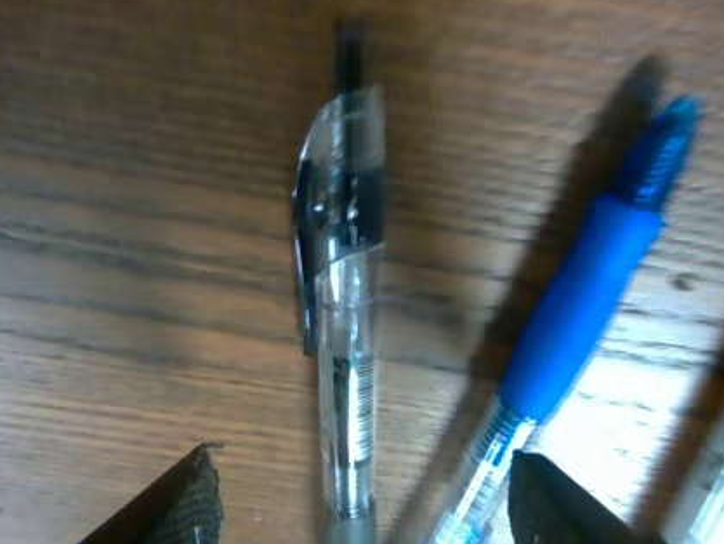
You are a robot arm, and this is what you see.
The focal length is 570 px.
Depth reading at point (x=148, y=419)? Measure in millimetres. About 116 mm.
depth of point (x=224, y=383)
Measure in millimetres. About 112 mm.
Can you tell how far point (x=195, y=238) is from the camera? Measure in millimetres. About 100 mm.
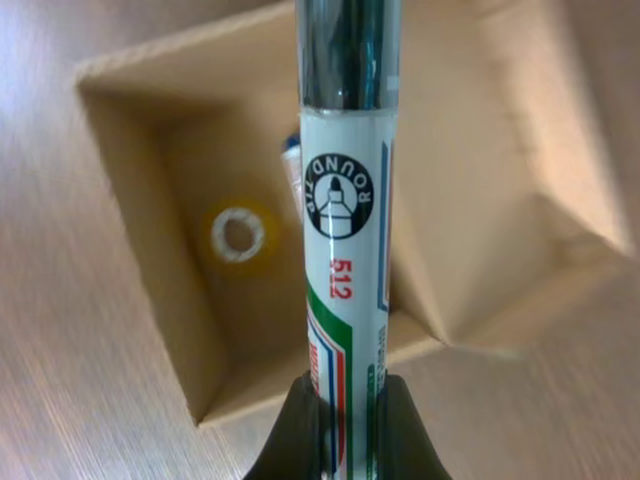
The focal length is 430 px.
Depth reading at point (x=174, y=171)? Measure in millimetres. About 321 mm.
depth of point (x=544, y=184)
Measure in millimetres. About 284 mm.
Can you tell how far point (x=103, y=135) is from the camera? Measure in millimetres. About 235 mm.
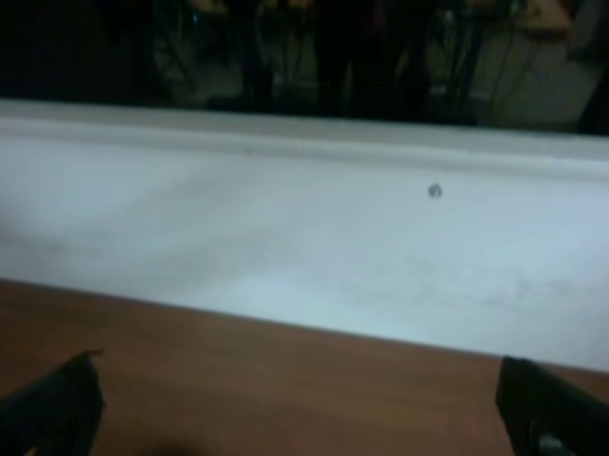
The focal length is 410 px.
Depth reading at point (x=213, y=347)? Measure in millimetres. About 735 mm.
depth of point (x=544, y=65)
Measure in millimetres. About 471 mm.
Can you tell how far point (x=449, y=245) is from the camera? Measure in millimetres. About 566 mm.
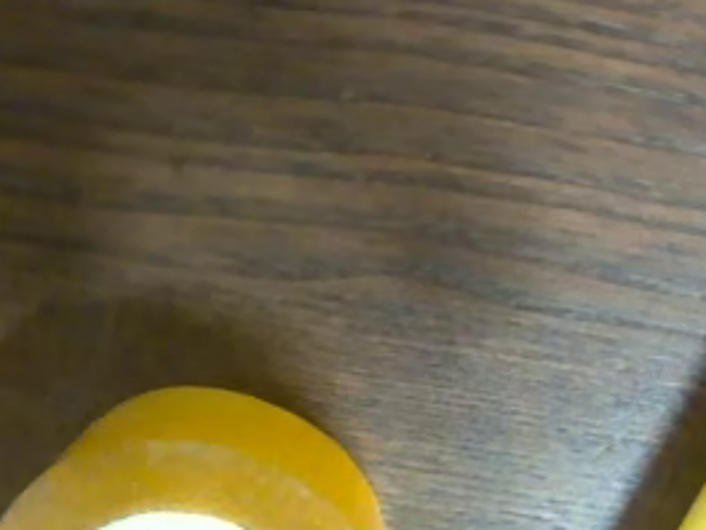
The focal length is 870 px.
Depth reading at point (x=600, y=456)? Measure in millimetres. About 127 mm.
depth of point (x=100, y=199)
Measure in millimetres. About 124 mm.
Can you tell how far point (x=370, y=86) is from the camera? Measure in millimetres. About 118 mm.
